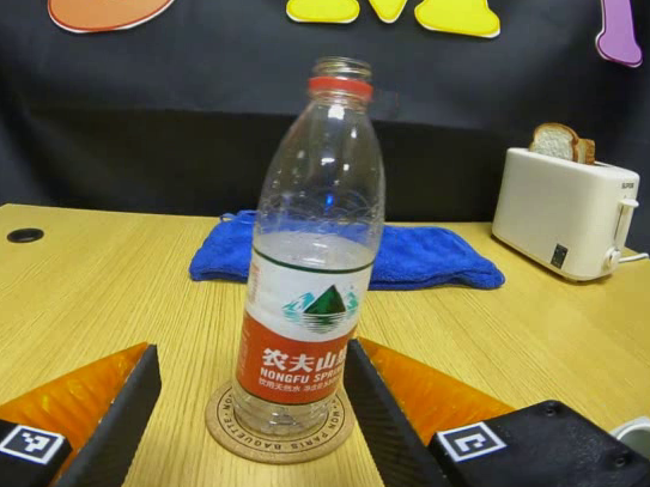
Estimate the distance between the camera and pixel (277, 315). Give it in cm. 15.4
what depth is pixel (177, 46) at
Give it in cm. 43.6
Which is the closer of the two, pixel (492, 388) or pixel (132, 24)? pixel (492, 388)
